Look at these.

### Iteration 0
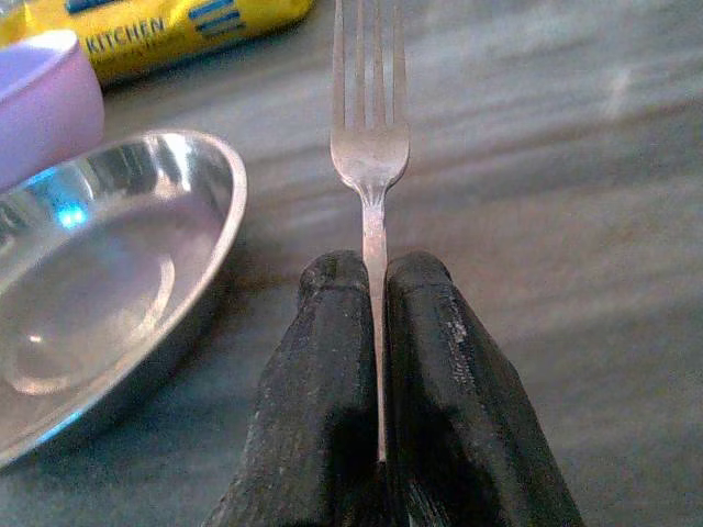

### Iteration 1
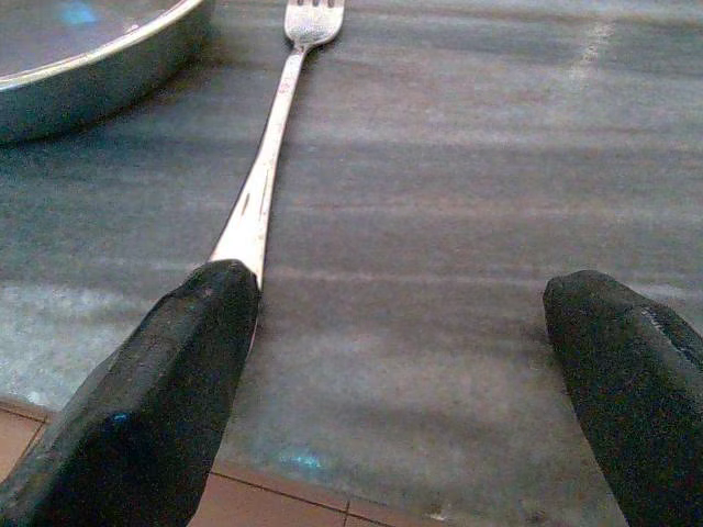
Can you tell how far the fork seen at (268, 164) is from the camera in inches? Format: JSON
{"estimate_in": 5.0}
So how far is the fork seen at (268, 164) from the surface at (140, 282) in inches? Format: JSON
{"estimate_in": 1.8}
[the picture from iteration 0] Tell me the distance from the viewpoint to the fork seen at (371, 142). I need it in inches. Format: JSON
{"estimate_in": 5.4}
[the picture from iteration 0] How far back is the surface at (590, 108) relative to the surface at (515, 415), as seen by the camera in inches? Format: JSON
{"estimate_in": 4.5}
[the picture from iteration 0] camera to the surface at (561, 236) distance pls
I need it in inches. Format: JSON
{"estimate_in": 5.2}
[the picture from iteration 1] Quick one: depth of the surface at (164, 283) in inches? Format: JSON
{"estimate_in": 4.3}
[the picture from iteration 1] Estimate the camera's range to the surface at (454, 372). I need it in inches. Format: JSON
{"estimate_in": 3.9}
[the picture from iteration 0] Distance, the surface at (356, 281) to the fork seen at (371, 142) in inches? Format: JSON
{"estimate_in": 2.8}
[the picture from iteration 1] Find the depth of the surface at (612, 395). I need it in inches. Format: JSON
{"estimate_in": 2.9}
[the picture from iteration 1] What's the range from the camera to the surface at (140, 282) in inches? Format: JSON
{"estimate_in": 4.3}
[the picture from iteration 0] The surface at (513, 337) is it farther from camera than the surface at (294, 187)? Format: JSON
{"estimate": false}
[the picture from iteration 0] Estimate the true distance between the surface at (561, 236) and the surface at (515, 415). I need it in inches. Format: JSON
{"estimate_in": 3.5}
